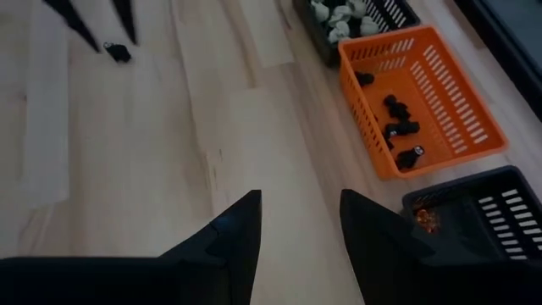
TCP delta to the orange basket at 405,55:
Right by 14.5 centimeters, up by 5.2 centimeters, forward by 24.8 centimeters.
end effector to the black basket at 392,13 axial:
27.4 centimeters.
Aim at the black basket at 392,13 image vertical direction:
Up.
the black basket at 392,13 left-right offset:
Right by 13.4 centimeters.
